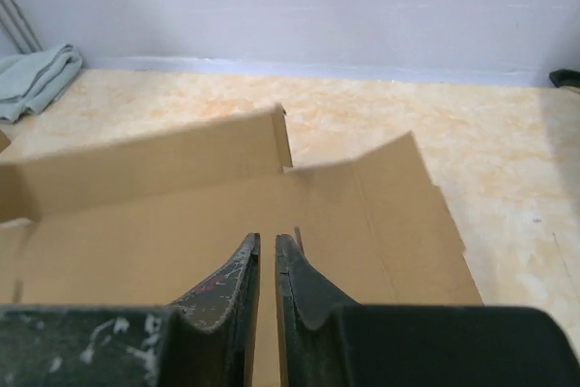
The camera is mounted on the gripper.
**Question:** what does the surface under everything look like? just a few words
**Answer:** pale beige, mottled like marble

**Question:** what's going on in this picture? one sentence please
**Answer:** a dark two-fingered gripper is positioned over a large piece of brown cardboard, with a bunched-up greyish cloth off to the upper left and a pale wall behind.

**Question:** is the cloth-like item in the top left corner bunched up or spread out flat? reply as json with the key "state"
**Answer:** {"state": "bunched up"}

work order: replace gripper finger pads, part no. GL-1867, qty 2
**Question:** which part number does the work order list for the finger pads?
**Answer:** the part number listed is GL-1867.

**Question:** How far would the fingers have to move in a straight line to touch the point at pixel (158, 234), in inches?
**Answer:** 9 in, roughly.

